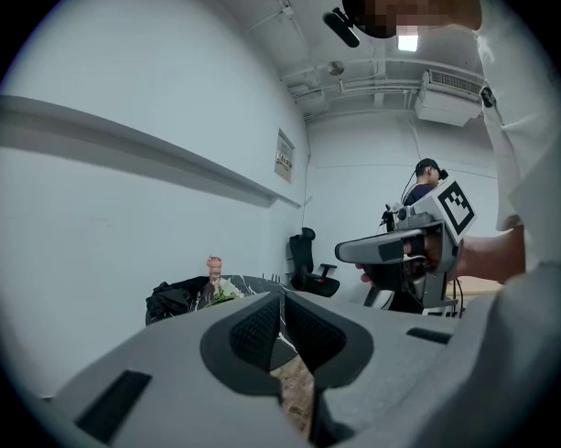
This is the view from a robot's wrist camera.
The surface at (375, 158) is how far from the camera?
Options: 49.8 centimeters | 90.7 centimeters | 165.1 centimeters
165.1 centimeters
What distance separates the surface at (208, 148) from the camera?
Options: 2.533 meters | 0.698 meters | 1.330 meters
0.698 meters
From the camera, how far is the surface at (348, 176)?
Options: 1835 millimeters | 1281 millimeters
1835 millimeters
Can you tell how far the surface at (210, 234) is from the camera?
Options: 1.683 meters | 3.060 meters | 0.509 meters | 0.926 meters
0.926 meters
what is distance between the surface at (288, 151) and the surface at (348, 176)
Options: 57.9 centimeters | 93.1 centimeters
93.1 centimeters
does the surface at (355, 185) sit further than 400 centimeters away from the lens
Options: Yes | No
No
